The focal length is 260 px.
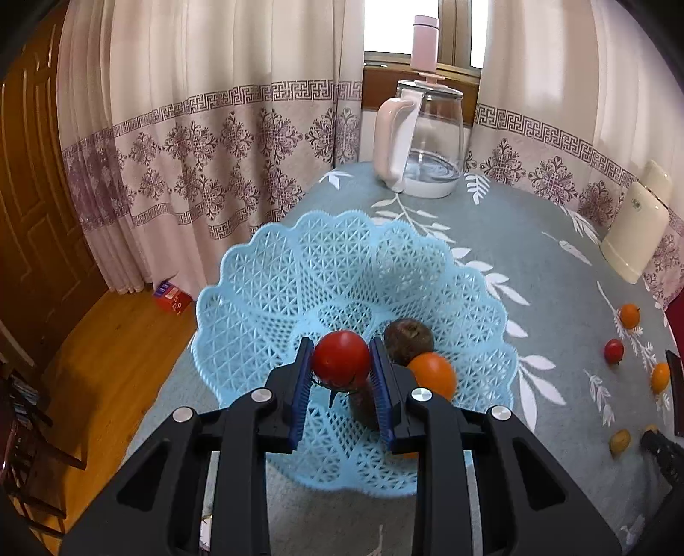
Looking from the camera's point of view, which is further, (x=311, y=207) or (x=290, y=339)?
(x=311, y=207)

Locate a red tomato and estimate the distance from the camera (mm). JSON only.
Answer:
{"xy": [341, 358], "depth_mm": 106}

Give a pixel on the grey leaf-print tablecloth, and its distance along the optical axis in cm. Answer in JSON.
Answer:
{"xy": [535, 240], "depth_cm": 32.7}

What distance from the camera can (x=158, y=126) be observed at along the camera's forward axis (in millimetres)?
592

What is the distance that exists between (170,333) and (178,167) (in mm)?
733

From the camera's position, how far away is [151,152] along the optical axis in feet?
2.41

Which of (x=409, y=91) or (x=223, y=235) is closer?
(x=409, y=91)

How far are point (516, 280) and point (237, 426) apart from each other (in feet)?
1.04

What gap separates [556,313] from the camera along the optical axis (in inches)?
8.97

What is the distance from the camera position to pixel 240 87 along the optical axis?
470 millimetres

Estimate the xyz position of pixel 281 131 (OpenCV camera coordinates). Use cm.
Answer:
(-14.1, -36.3, 55.9)

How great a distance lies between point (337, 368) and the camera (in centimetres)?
10.5

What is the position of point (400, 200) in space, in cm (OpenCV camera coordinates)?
(9.3, -12.2, 38.3)

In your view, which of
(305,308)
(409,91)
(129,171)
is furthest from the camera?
(129,171)

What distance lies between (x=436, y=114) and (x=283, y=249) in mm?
317

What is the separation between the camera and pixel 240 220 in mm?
790

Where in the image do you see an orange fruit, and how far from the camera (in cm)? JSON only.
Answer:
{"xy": [434, 374], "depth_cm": 14.9}

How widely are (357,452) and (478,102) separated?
24.40 inches

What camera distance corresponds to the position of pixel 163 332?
1013 mm

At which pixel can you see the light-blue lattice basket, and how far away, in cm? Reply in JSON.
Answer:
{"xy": [265, 274], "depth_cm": 20.1}

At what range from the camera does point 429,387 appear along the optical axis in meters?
0.14

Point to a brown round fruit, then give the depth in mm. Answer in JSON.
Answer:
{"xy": [407, 338], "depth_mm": 181}
